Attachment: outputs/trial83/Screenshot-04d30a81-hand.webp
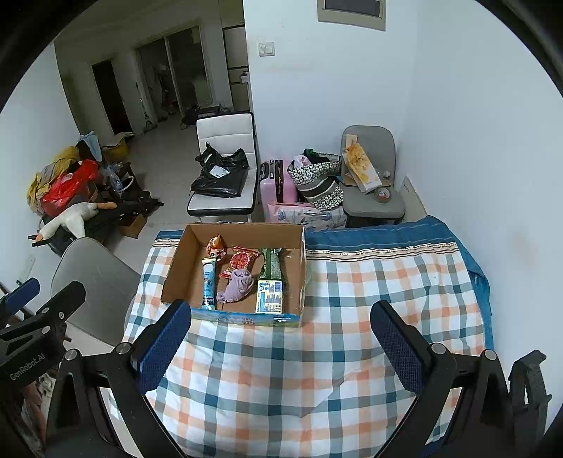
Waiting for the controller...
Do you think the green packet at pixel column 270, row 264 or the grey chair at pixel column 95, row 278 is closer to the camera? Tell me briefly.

Looks like the green packet.

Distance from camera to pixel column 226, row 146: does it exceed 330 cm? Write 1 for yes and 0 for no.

0

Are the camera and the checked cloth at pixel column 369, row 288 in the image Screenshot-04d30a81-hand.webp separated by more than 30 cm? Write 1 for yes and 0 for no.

1

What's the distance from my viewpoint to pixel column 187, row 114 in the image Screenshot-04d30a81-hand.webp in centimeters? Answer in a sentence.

I'd say 321.1 cm.

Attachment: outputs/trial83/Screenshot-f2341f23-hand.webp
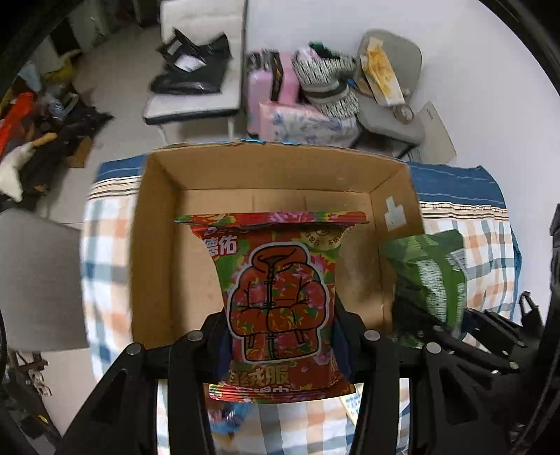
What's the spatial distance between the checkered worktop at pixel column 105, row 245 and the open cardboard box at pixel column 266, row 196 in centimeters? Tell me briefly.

Estimated: 27.4 cm.

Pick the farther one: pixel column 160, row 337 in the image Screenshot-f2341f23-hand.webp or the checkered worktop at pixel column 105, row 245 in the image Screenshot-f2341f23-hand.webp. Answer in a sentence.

The checkered worktop at pixel column 105, row 245 in the image Screenshot-f2341f23-hand.webp is further.

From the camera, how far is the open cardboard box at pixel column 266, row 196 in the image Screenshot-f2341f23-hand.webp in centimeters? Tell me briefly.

Roughly 31.4 cm from the viewpoint.

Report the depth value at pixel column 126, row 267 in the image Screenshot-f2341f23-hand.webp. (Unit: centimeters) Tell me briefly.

Maybe 25.4 cm.

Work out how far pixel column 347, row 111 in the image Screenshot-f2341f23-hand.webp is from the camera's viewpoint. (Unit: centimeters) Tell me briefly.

Roughly 82.1 cm from the viewpoint.

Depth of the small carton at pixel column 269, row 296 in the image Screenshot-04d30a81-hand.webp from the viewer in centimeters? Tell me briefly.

About 50.1 cm from the camera.

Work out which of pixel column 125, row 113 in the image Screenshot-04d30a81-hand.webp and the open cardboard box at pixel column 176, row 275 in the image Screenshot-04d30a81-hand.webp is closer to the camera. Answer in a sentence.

The open cardboard box at pixel column 176, row 275 in the image Screenshot-04d30a81-hand.webp is nearer.

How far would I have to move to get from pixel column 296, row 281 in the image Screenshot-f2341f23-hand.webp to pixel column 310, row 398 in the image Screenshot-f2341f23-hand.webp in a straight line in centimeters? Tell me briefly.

6.4 cm

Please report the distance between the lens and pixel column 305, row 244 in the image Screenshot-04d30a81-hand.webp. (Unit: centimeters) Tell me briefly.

Approximately 65.9 cm.

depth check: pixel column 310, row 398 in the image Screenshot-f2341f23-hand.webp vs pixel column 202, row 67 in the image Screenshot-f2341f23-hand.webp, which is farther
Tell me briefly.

Pixel column 202, row 67 in the image Screenshot-f2341f23-hand.webp, by depth.

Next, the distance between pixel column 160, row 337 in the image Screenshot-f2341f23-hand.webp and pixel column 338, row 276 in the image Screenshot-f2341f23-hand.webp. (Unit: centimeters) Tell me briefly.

About 25.6 cm.

